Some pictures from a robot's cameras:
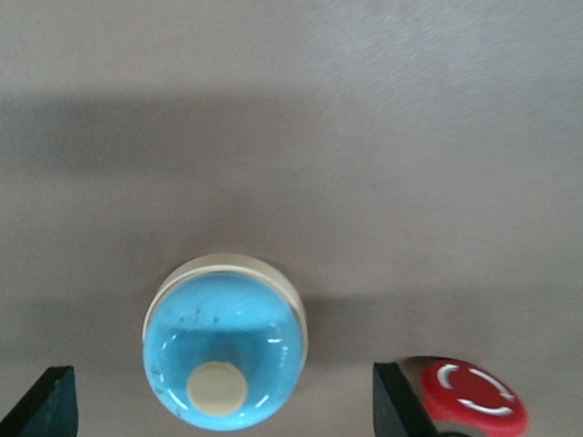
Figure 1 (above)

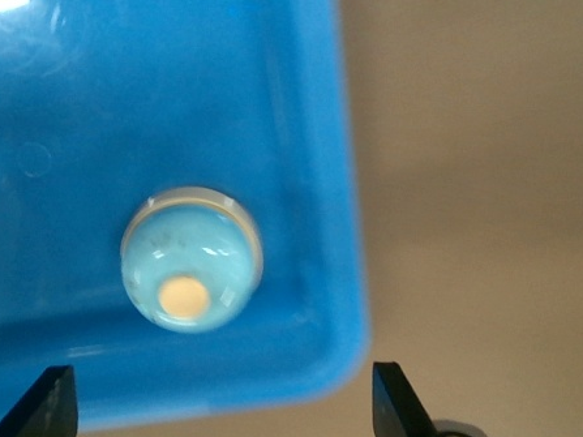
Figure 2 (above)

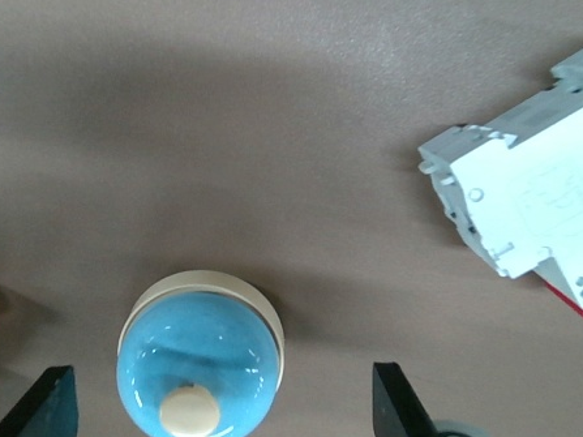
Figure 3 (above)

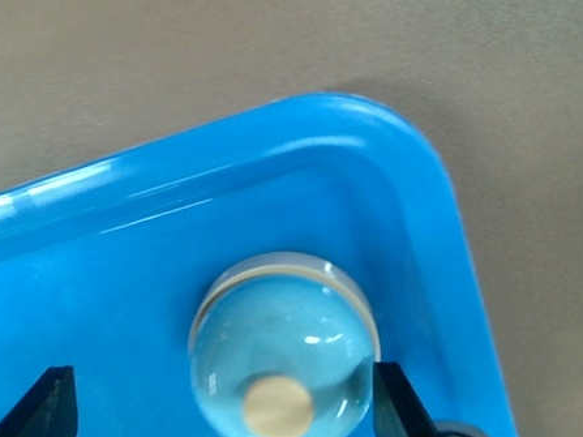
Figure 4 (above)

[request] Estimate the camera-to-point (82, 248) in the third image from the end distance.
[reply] 24.5 centimetres
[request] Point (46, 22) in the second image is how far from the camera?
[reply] 20.0 centimetres
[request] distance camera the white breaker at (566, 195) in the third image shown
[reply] 15.3 centimetres
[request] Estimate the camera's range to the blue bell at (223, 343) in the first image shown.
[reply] 17.1 centimetres
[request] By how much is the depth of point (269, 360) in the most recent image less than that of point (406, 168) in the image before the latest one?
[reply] 3.9 centimetres
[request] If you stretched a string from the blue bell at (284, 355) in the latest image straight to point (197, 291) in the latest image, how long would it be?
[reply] 5.2 centimetres
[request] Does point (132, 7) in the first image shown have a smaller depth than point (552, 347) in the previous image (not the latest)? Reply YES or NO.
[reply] YES
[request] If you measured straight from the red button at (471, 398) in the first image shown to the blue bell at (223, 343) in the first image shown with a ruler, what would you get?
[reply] 9.4 centimetres
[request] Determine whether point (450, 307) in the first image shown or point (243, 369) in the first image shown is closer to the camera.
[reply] point (243, 369) in the first image shown
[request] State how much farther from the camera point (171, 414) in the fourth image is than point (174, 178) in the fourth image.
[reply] 5.3 centimetres
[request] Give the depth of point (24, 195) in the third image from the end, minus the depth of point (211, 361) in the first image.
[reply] 6.2 centimetres
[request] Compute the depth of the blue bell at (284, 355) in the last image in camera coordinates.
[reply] 14.5 centimetres
